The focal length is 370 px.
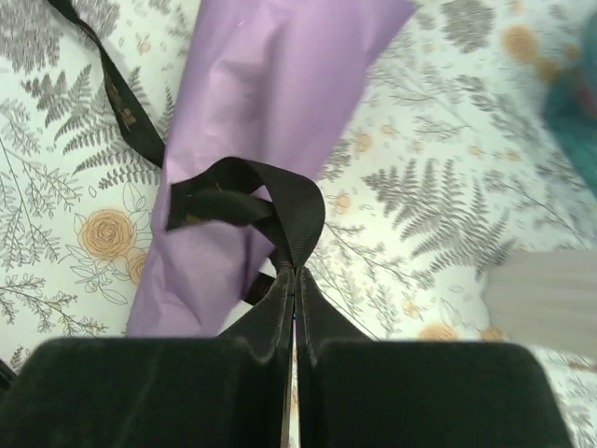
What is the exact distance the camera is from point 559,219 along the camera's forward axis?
0.353m

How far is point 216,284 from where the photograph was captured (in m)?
0.243

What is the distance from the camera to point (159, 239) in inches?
9.61

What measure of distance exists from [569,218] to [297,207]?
33.4 centimetres

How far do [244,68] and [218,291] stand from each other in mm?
144

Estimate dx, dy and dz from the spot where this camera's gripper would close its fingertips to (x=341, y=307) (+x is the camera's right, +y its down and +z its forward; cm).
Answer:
(3.8, 4.8, 15.9)

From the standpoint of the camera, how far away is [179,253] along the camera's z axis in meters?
0.237

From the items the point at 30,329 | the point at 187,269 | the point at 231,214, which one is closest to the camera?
the point at 231,214

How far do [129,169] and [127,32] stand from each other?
0.384ft

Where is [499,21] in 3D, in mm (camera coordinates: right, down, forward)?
(203, -209, 366)

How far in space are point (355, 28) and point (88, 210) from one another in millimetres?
240

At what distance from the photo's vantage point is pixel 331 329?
83 mm

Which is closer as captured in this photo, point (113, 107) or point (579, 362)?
point (113, 107)

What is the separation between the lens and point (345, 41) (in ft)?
0.817

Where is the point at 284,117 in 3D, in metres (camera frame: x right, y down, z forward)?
(-0.009, -0.071, 0.234)

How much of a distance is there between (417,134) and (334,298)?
16.7 cm

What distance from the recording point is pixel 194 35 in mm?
240

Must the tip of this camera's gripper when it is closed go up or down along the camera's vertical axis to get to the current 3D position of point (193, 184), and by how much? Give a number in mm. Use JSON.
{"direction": "up", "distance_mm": 44}

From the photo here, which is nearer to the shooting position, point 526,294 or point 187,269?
point 187,269

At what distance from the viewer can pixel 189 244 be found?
0.238m

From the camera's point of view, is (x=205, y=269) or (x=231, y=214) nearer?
(x=231, y=214)

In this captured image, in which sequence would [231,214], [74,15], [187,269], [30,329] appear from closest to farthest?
[231,214]
[187,269]
[30,329]
[74,15]

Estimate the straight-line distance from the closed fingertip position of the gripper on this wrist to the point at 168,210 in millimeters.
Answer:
119

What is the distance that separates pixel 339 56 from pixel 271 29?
0.164ft

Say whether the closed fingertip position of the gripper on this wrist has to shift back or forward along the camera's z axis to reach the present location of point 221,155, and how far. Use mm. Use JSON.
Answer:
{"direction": "forward", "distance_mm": 90}

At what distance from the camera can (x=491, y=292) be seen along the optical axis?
323 mm

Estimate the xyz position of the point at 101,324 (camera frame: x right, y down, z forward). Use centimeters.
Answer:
(-15.0, 7.3, 27.6)
